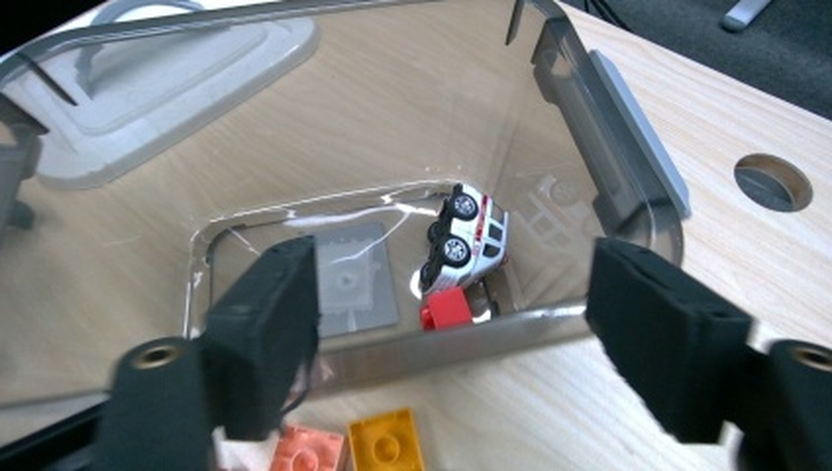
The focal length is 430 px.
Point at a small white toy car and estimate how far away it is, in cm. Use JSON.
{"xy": [468, 240], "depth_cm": 22.8}
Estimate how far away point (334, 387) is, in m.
0.111
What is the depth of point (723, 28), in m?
1.331
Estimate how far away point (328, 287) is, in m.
0.258
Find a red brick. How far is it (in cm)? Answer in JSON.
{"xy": [446, 311], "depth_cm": 21.7}
